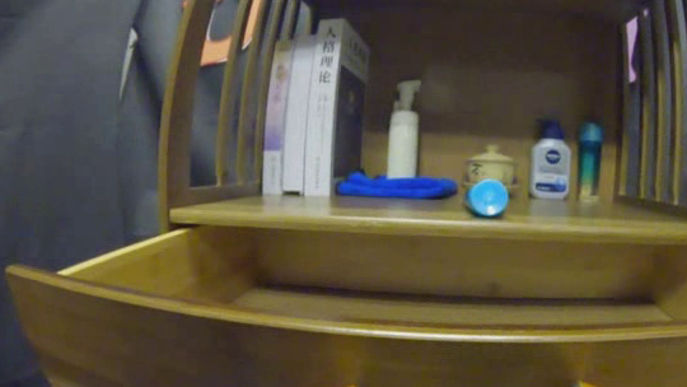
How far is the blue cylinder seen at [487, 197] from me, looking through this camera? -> 31.1cm
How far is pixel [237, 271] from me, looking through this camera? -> 44.8cm
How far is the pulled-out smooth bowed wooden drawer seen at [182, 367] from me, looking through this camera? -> 16.0cm
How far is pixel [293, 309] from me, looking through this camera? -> 40.9cm
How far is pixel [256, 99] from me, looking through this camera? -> 53.7cm
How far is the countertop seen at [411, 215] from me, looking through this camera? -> 34.1cm
